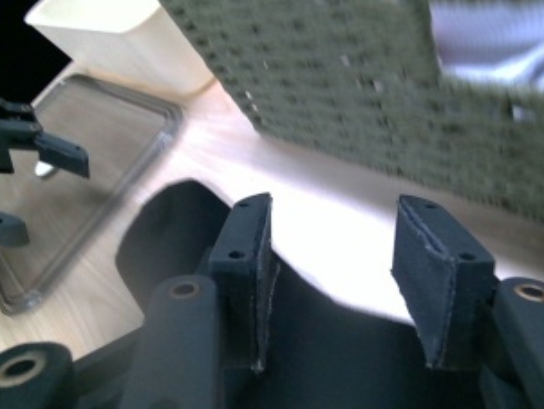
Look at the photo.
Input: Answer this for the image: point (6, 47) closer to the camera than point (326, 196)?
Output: No.
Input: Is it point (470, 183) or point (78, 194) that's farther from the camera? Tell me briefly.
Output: Comparing point (470, 183) with point (78, 194), the object at greater depth is point (78, 194).
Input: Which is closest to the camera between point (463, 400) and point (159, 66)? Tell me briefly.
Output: Of point (463, 400) and point (159, 66), the one in front from the camera's view is point (463, 400).
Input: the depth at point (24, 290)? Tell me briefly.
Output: The distance from the camera to point (24, 290) is 12.1 in.
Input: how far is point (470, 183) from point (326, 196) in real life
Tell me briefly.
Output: From point (326, 196) to point (470, 183) it is 3.1 in.
